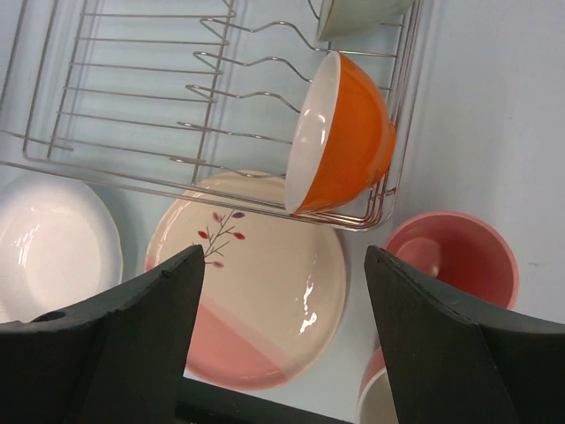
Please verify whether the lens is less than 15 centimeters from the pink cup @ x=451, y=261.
No
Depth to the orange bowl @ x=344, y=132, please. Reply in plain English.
Approximately 20.0 centimeters.
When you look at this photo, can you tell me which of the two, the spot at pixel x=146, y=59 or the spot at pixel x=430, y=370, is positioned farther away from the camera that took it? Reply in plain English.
That would be the spot at pixel x=146, y=59.
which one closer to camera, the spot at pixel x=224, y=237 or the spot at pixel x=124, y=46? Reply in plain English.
The spot at pixel x=224, y=237, it seems.
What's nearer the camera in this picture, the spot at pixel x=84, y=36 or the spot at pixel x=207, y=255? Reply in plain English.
the spot at pixel x=207, y=255
